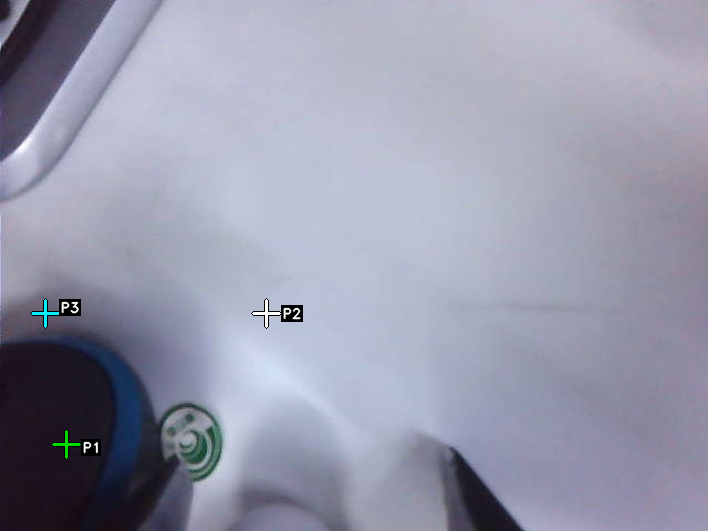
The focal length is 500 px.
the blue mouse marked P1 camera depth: 9.7cm.
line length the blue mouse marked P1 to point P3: 4.3cm.
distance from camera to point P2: 11.5cm.
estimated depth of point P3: 12.6cm.
